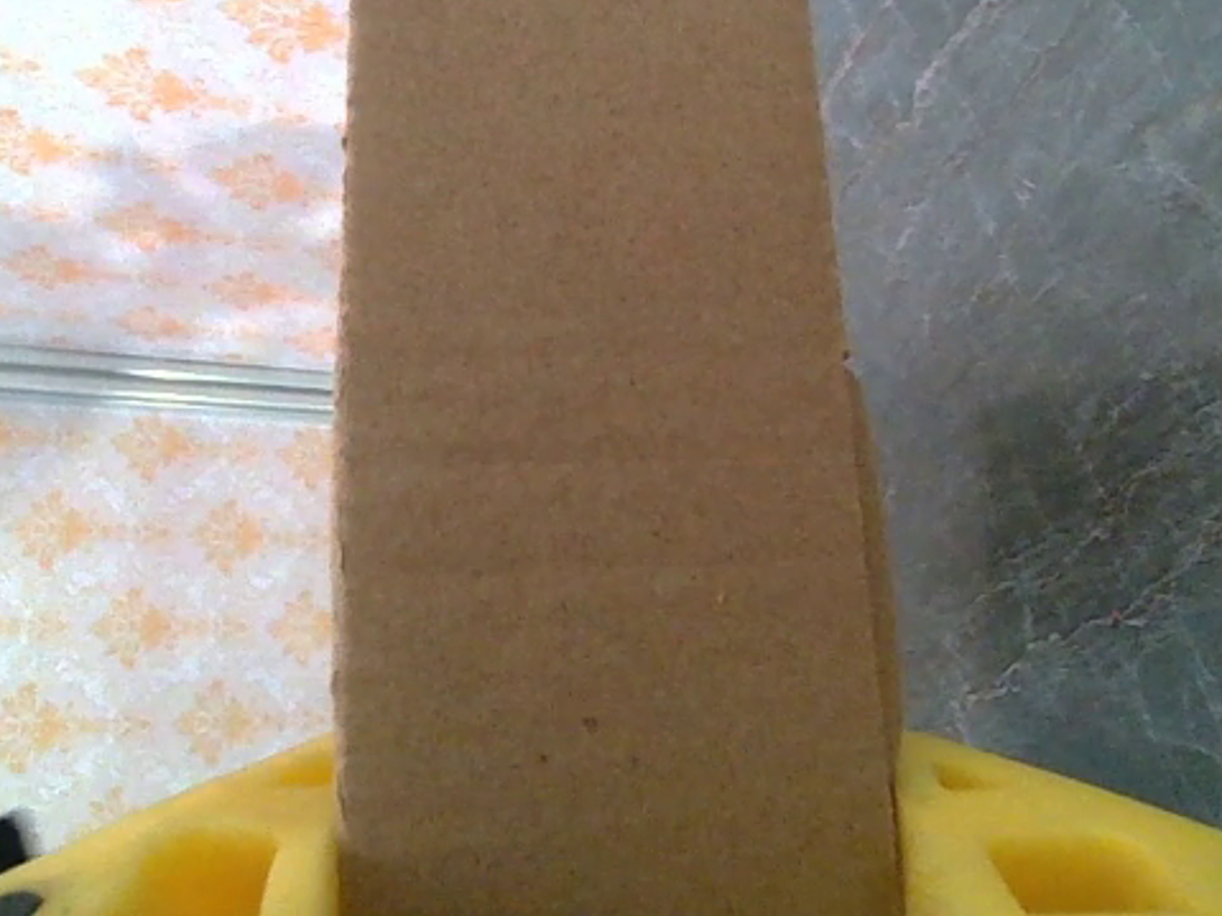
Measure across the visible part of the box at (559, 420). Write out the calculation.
True size ~ 4.1 cm
Endpoints: (336, 427), (862, 411)
Size in the image = sqrt((862 - 336)**2 + (427 - 411)**2) = 526 px
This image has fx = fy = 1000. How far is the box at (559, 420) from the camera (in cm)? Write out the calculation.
Depth = focal length * true size / size in the image = 1000 * 4.1 / 526 = 7.8 cm
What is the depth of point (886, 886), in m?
0.072
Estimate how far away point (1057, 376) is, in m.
0.228
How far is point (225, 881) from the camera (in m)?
0.072
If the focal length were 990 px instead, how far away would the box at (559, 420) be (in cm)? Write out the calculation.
Depth = focal length * true size / size in the image = 990 * 4.1 / 526 = 7.7 cm
